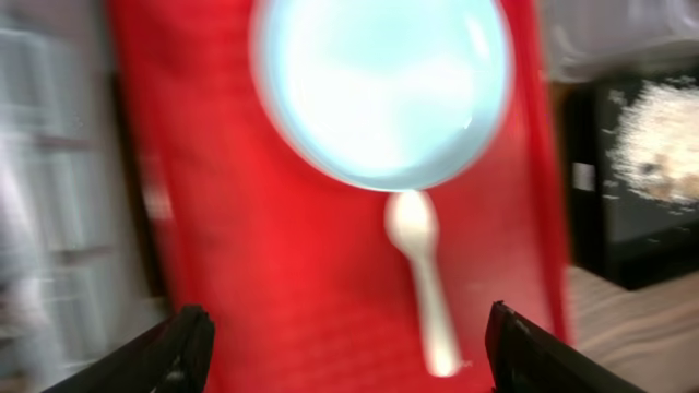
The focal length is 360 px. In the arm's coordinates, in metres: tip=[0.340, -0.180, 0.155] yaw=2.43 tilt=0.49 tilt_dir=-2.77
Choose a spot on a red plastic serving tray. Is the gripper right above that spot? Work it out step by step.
Red plastic serving tray: pixel (282, 257)
Where the gripper would land: (293, 237)
Gap right in the image ≈ -0.007 m
Gap up in the image ≈ -0.014 m
Image right, in the arm's axes = (cos(yaw), sin(yaw)) = (cos(2.43), sin(2.43)) = (-0.757, 0.653)
Image up, in the arm's axes = (-sin(yaw), cos(yaw)) = (-0.653, -0.757)
Move = gap right × image right + gap up × image up = -0.007 × (-0.757, 0.653) + (-0.014) × (-0.653, -0.757) = (0.014, 0.006) m
Goal = tip + move = (0.340, -0.180) + (0.014, 0.006) = (0.354, -0.174) m
Distance to move = √(0.014² + 0.006²) = 0.015 m
Lined up (within 0.02 m)? 0.015 < 0.02, so yes
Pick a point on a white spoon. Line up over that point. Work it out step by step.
White spoon: pixel (411, 218)
Where the gripper would land: (293, 237)
Gap right in the image ≈ 0.087 m
Gap up in the image ≈ 0.013 m
Image right, in the arm's axes = (cos(yaw), sin(yaw)) = (cos(2.43), sin(2.43)) = (-0.757, 0.653)
Image up, in the arm's axes = (-sin(yaw), cos(yaw)) = (-0.653, -0.757)
Move = gap right × image right + gap up × image up = 0.087 × (-0.757, 0.653) + 0.013 × (-0.653, -0.757) = (-0.074, 0.047) m
Goal = tip + move = (0.340, -0.180) + (-0.074, 0.047) = (0.266, -0.133) m
Distance to move = √((-0.074)² + 0.047²) = 0.088 m
Lined up before the move (within 0.02 m)? 0.088 ≥ 0.02, so no
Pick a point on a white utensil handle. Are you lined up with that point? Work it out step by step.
White utensil handle: pixel (440, 344)
Where the gripper would land: (293, 237)
Gap right in the image ≈ 0.117 m
Gap up in the image ≈ -0.088 m
Image right, in the arm's axes = (cos(yaw), sin(yaw)) = (cos(2.43), sin(2.43)) = (-0.757, 0.653)
Image up, in the arm's axes = (-sin(yaw), cos(yaw)) = (-0.653, -0.757)
Move = gap right × image right + gap up × image up = 0.117 × (-0.757, 0.653) + (-0.088) × (-0.653, -0.757) = (-0.031, 0.143) m
Goal = tip + move = (0.340, -0.180) + (-0.031, 0.143) = (0.309, -0.037) m
Distance to move = √((-0.031)² + 0.143²) = 0.146 m
Lined up (within 0.02 m)? 0.146 ≥ 0.02, so no
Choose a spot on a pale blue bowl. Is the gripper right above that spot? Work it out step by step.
Pale blue bowl: pixel (382, 71)
Where the gripper would land: (293, 237)
Gap right in the image ≈ 0.064 m
Gap up in the image ≈ 0.122 m
Image right, in the arm's axes = (cos(yaw), sin(yaw)) = (cos(2.43), sin(2.43)) = (-0.757, 0.653)
Image up, in the arm's axes = (-sin(yaw), cos(yaw)) = (-0.653, -0.757)
Move = gap right × image right + gap up × image up = 0.064 × (-0.757, 0.653) + 0.122 × (-0.653, -0.757) = (-0.128, -0.051) m
Goal = tip + move = (0.340, -0.180) + (-0.128, -0.051) = (0.212, -0.231) m
Distance to move = √((-0.128)² + (-0.051)²) = 0.138 m
Lined up (within 0.02 m)? 0.138 ≥ 0.02, so no
